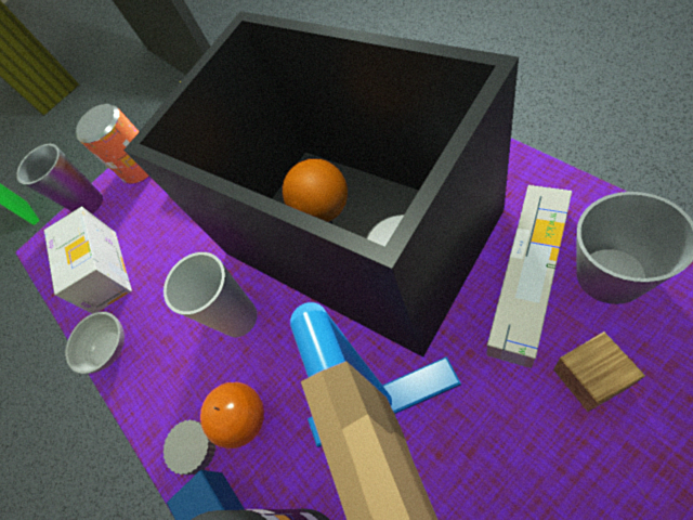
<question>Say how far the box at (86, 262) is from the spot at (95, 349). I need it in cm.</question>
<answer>I get 11.9 cm.</answer>
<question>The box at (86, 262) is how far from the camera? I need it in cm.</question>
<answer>Roughly 58.0 cm from the viewpoint.</answer>
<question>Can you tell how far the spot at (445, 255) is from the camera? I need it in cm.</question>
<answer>Estimated at 41.2 cm.</answer>
